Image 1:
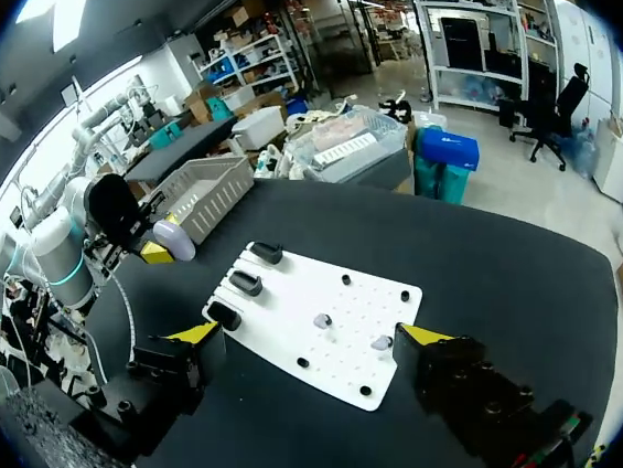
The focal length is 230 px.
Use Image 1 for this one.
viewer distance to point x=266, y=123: 1.66 metres
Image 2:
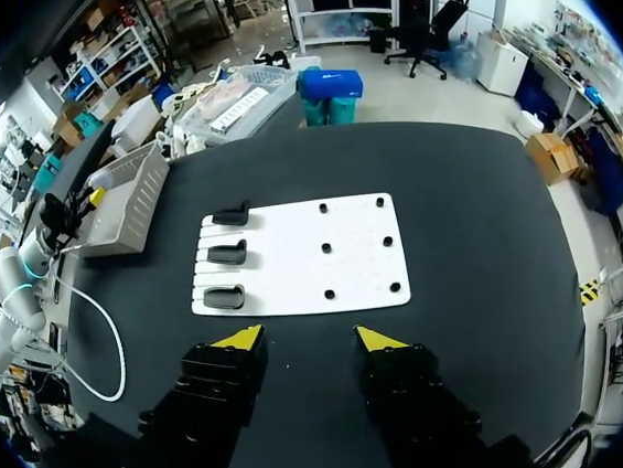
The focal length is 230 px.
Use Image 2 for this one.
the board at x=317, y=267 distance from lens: 0.29 metres
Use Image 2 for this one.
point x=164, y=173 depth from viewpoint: 0.44 metres
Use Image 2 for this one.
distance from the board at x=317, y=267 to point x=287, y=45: 3.45 metres
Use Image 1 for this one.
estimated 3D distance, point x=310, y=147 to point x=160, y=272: 0.75 metres
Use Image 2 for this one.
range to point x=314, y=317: 0.28 metres
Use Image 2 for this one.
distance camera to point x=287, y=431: 0.21 metres
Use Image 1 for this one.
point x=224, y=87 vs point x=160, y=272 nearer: point x=160, y=272
